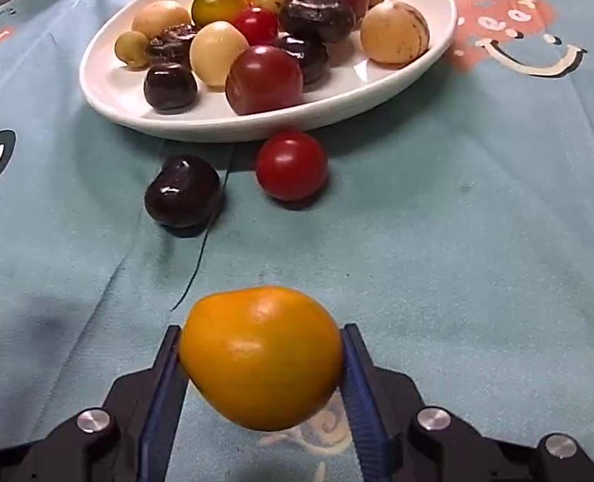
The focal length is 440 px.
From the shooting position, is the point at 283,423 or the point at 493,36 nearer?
the point at 283,423

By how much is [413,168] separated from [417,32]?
0.08 m

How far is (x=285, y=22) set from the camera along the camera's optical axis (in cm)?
23.5

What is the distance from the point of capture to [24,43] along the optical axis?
392 mm

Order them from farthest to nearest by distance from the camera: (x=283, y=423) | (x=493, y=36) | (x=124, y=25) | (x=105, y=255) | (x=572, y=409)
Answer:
(x=124, y=25) > (x=493, y=36) > (x=105, y=255) > (x=572, y=409) > (x=283, y=423)

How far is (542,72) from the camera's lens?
0.23 m

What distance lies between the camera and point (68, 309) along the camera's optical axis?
0.585 ft

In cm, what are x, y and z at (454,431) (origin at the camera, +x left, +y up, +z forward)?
(-3.1, -3.7, 7.5)

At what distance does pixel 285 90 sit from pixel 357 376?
0.15 meters

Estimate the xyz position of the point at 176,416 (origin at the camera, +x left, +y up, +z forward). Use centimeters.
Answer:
(2.8, -4.2, 9.6)

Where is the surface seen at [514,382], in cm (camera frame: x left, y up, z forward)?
(-7.7, -5.0, 13.5)

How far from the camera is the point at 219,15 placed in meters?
0.27

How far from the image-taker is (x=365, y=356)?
0.338 feet

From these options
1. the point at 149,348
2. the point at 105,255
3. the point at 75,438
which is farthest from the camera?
the point at 105,255

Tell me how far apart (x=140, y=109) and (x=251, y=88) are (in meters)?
0.09

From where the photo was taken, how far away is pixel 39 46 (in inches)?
14.74

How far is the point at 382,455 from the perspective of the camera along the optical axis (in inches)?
2.91

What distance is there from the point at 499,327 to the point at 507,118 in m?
0.12

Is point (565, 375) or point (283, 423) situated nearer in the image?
point (283, 423)

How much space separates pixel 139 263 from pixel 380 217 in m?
0.11

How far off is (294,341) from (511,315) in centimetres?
9.7

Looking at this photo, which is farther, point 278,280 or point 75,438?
point 278,280

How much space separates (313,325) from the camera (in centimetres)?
10.3
